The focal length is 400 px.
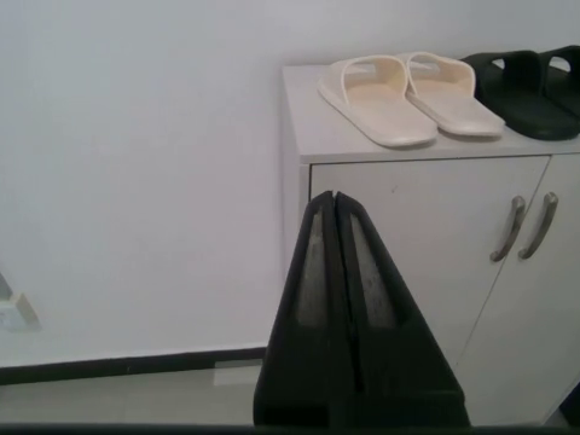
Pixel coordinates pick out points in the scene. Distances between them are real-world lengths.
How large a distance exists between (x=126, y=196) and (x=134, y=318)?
0.995 feet

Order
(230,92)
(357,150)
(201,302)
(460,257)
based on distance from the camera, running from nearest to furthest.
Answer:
(357,150)
(460,257)
(230,92)
(201,302)

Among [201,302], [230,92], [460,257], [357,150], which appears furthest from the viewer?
[201,302]

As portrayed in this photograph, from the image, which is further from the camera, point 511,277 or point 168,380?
point 168,380

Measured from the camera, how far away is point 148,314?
0.821m

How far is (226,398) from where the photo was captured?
0.888 m

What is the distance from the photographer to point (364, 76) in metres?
0.410

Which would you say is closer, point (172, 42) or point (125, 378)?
point (172, 42)

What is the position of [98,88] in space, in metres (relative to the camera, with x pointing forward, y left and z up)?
(0.552, 0.264, 0.178)

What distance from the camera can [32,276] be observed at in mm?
729

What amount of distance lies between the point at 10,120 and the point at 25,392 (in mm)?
654

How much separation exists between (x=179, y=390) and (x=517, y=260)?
2.516 ft

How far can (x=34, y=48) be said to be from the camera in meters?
0.518

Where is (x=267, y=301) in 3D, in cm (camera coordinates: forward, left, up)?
(83.1, 4.7, -17.6)

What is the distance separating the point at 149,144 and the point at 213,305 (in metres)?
0.368

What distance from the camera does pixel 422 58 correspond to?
0.413 meters

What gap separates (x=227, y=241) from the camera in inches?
28.40

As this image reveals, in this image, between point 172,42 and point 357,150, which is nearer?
point 357,150

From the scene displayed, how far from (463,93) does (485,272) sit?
0.205 metres

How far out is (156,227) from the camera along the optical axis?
69.3 cm

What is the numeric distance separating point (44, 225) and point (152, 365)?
0.413 m

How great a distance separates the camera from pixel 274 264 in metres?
0.767

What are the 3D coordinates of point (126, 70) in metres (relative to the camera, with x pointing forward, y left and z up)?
(0.543, 0.222, 0.200)
